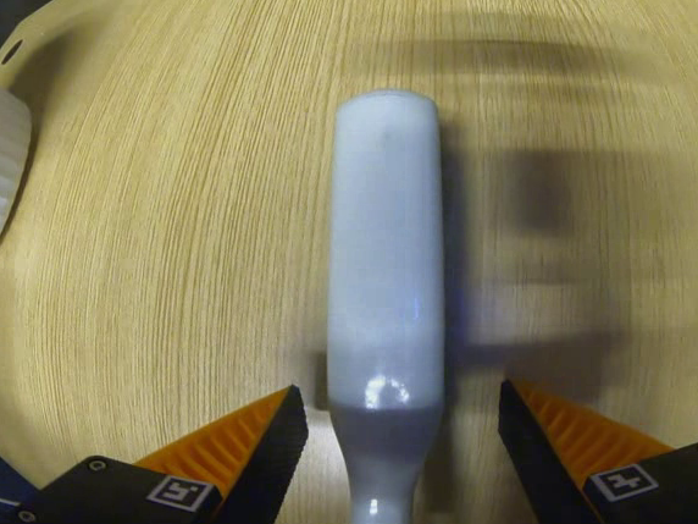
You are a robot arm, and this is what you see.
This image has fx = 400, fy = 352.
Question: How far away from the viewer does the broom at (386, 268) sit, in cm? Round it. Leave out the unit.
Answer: 13

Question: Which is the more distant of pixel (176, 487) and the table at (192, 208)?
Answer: table at (192, 208)

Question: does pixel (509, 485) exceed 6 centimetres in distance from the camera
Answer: yes

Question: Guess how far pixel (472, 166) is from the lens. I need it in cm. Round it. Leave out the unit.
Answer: 16

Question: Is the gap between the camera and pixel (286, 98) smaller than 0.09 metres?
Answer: no

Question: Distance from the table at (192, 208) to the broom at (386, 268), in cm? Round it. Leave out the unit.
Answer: 12

